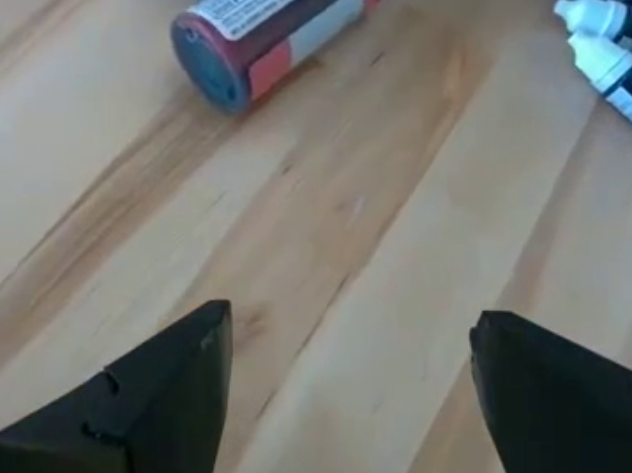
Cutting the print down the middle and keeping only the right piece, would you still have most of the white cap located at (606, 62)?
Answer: yes
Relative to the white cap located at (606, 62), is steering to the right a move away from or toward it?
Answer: toward
